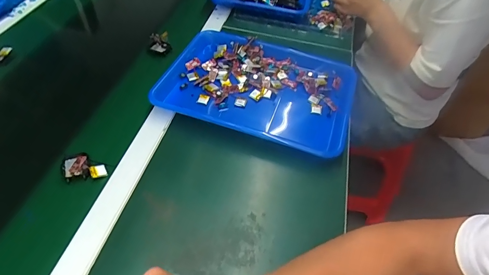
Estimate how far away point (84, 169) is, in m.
0.495
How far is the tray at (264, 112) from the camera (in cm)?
63.4
